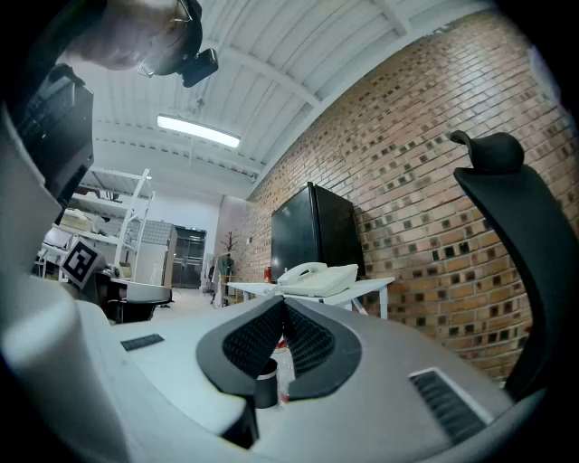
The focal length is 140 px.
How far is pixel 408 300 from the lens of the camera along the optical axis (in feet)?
1.592

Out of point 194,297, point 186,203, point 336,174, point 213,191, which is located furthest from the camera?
point 186,203

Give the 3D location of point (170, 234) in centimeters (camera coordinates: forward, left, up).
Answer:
(224.2, 239.3, -8.3)

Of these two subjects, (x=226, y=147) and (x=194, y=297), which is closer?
(x=226, y=147)

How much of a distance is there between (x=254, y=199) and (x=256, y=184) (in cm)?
30.0

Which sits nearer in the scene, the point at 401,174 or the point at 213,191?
the point at 401,174

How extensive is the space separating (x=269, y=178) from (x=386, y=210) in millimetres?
1799

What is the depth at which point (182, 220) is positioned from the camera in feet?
11.769

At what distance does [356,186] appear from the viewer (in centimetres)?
83.3

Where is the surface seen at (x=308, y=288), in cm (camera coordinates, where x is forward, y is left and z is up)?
(30.9, -4.7, -13.7)

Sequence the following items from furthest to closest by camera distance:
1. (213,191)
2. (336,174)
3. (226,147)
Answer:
(213,191)
(226,147)
(336,174)

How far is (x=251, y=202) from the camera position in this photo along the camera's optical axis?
2.579 meters

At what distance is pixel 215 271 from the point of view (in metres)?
2.246

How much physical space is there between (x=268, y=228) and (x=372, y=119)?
1.573 metres

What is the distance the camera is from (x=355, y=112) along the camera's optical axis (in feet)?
2.854

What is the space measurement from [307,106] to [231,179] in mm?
1898

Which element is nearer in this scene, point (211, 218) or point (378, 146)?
point (378, 146)

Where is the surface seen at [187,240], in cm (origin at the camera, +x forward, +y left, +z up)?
(384.6, 330.7, -31.2)

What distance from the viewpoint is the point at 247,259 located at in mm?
2220

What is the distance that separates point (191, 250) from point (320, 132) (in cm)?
471.5

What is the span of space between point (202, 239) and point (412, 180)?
198.94 inches

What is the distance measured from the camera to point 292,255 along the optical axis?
643mm

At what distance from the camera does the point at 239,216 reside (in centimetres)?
316.6
